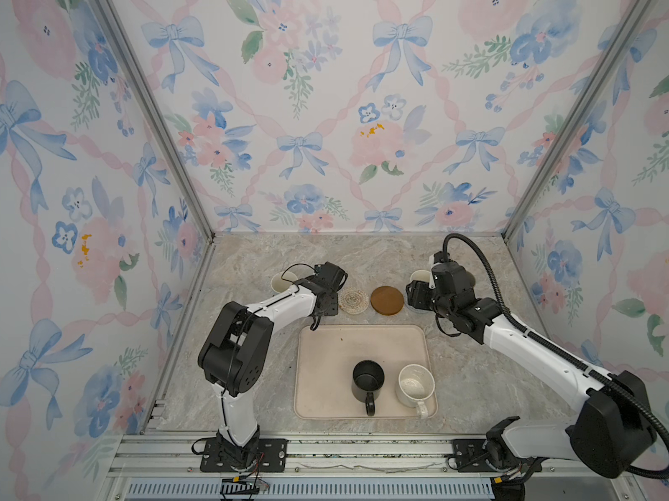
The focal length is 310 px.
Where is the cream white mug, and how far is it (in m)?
(418, 275), 1.107 m
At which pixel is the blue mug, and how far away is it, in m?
(286, 278), 0.713 m
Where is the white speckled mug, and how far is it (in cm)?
(416, 383), 85.1 cm
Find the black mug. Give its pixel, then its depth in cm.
(368, 378), 85.9 cm
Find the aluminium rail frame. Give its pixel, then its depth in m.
(318, 468), 0.742 m
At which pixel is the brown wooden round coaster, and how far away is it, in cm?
(387, 300), 104.2 cm
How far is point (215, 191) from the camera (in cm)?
110.5
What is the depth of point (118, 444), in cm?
77.2
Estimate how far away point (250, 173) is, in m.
1.06
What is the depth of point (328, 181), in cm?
108.0
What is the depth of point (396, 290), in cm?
106.3
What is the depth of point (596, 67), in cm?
80.2
